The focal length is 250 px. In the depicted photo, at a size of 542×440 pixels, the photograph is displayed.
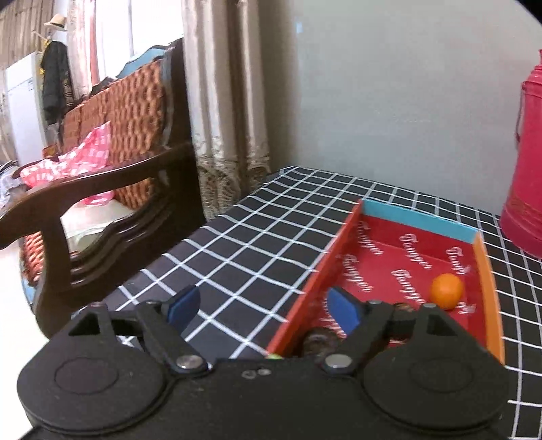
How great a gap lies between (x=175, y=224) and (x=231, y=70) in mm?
449

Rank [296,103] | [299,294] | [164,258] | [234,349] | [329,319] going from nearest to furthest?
1. [234,349]
2. [329,319]
3. [299,294]
4. [164,258]
5. [296,103]

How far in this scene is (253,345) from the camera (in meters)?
0.21

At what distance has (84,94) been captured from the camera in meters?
1.17

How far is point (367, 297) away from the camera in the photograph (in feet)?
0.80

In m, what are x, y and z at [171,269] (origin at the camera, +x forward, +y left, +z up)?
(0.300, 0.119, -0.050)

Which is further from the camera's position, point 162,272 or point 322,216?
point 322,216

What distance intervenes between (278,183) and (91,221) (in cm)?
55.7

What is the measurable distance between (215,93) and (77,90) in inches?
62.00

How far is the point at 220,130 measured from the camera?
0.53m

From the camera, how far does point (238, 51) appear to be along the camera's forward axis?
468 mm

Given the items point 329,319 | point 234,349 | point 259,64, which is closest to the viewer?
point 234,349

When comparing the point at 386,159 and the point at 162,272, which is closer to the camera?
the point at 162,272

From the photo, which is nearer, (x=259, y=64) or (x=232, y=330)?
(x=232, y=330)

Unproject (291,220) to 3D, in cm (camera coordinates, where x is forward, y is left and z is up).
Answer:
(38.5, -3.9, 1.4)

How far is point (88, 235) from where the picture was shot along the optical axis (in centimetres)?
54.5

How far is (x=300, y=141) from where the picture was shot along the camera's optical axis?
1.966 feet

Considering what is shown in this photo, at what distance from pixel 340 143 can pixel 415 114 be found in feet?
0.62

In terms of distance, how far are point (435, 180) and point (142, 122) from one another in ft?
2.65

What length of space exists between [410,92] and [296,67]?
0.27 meters

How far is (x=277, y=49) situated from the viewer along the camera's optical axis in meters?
0.51

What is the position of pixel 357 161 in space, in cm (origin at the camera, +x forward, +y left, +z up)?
(53.8, -20.8, 15.6)

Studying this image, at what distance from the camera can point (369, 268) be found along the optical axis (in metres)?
0.28
